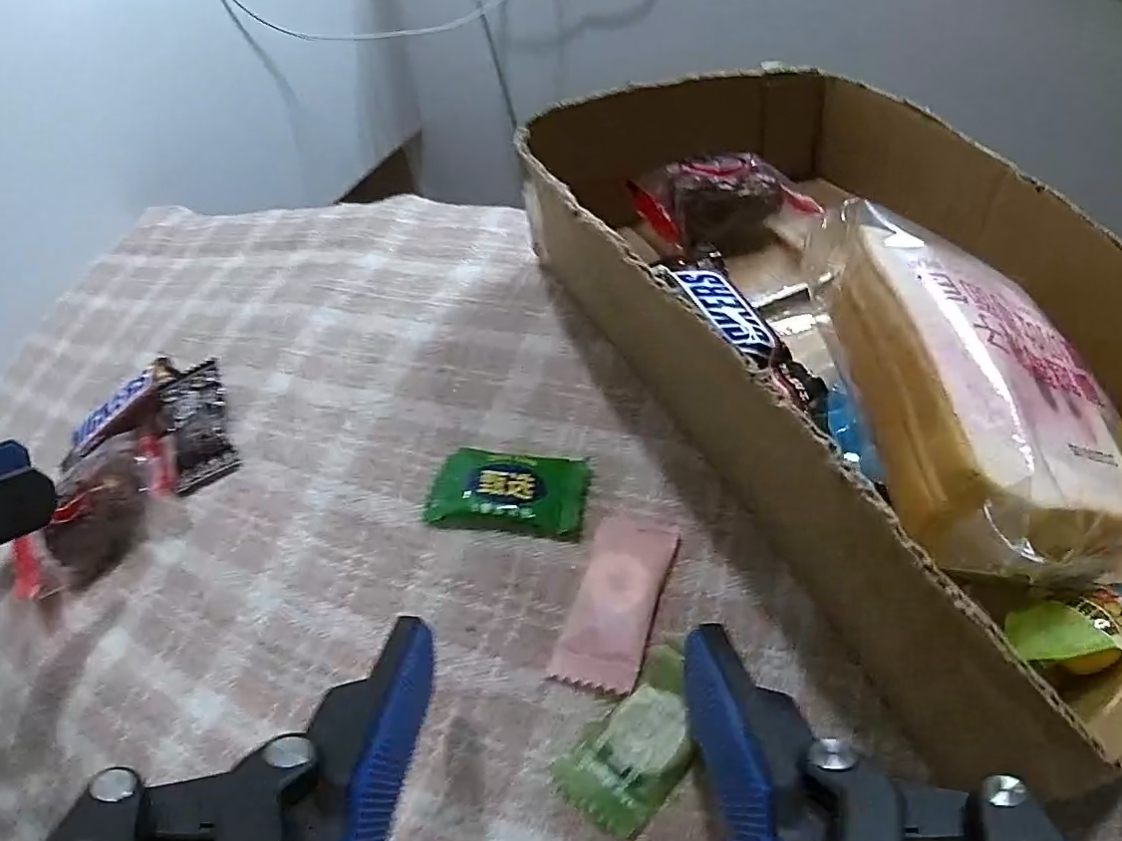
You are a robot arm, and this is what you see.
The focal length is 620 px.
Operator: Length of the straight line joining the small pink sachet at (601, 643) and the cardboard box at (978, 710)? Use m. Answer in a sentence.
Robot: The direct distance between the small pink sachet at (601, 643) and the cardboard box at (978, 710) works out to 0.089 metres.
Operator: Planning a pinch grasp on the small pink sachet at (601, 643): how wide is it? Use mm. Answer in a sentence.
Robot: From the image, the width of the small pink sachet at (601, 643) is estimated at 20 millimetres.
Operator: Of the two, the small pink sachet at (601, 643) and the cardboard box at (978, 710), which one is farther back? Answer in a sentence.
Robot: When the small pink sachet at (601, 643) and the cardboard box at (978, 710) are compared by camera distance, the farther is the small pink sachet.
